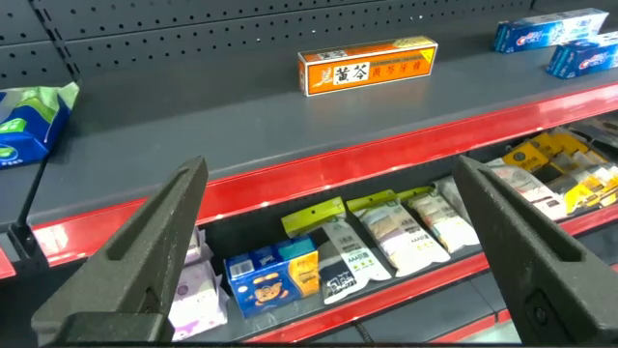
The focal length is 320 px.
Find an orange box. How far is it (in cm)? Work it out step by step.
Location: (351, 67)
Edges: (365, 44), (371, 83)
Size in pixels = sqrt((371 - 365)^2 + (83 - 44)^2) = 39 px
True size ≈ 5.1 cm
Depth = focal length * true size / size in pixels = 320 * 5.1 / 39 = 41.8 cm
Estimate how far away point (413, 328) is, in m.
0.98
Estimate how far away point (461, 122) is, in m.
0.37
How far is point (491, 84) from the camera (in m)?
0.43
